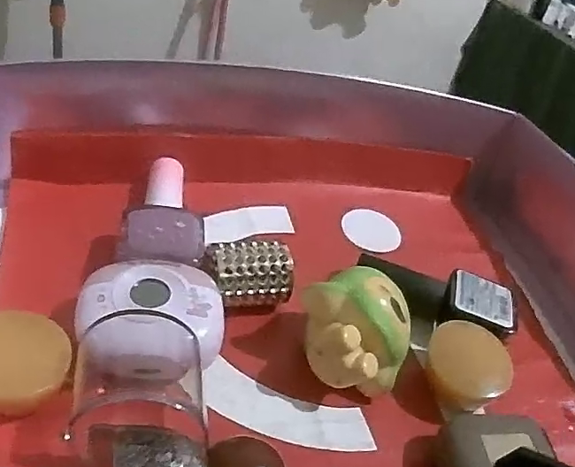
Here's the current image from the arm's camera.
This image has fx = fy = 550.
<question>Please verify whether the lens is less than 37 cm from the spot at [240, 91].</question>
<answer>yes</answer>
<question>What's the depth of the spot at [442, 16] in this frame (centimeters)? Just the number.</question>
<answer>145.4</answer>
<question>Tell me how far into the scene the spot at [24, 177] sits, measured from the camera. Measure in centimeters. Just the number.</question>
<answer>24.1</answer>
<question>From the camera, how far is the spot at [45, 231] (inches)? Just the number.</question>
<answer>8.8</answer>
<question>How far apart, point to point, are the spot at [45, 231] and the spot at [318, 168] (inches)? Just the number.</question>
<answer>5.6</answer>
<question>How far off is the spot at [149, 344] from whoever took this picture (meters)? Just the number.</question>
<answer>0.161</answer>
